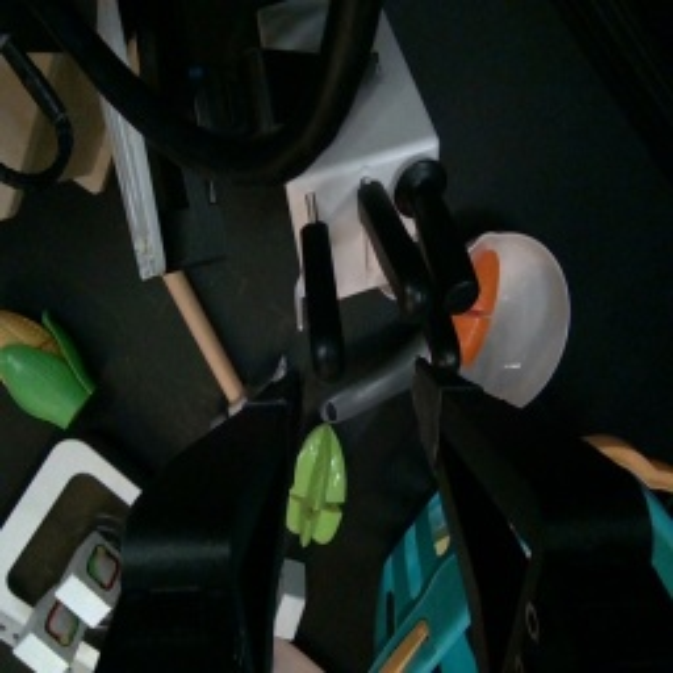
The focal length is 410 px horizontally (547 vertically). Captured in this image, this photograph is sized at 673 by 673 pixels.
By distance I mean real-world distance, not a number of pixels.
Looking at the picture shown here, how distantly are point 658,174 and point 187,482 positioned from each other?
1.285 ft

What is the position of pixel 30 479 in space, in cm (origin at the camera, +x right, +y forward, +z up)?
(-25.3, 33.8, -8.9)

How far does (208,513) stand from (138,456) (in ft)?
1.028

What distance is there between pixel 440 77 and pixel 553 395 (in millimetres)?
227

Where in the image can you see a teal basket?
(435, 613)

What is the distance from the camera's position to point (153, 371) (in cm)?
32.9

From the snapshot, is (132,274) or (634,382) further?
(634,382)

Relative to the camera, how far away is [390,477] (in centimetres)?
37.5

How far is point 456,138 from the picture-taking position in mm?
305

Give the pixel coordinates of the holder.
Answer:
[366, 130]

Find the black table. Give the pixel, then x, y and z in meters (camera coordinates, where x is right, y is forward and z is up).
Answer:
(563, 161), at (0.176, 0.315, 0.101)

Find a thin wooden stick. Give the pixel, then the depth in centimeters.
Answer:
(211, 350), 31.2 centimeters

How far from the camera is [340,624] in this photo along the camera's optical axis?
41.5cm

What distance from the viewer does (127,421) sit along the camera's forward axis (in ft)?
1.106

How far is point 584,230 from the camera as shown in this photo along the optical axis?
0.330 meters

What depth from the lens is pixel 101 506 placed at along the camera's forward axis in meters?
0.321

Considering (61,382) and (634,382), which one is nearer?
(61,382)

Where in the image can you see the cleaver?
(406, 235)

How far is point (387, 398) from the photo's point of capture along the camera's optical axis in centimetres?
32.2

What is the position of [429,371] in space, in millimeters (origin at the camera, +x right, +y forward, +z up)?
(29, 128, -8)

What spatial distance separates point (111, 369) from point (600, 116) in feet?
1.326

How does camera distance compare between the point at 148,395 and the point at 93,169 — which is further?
the point at 148,395
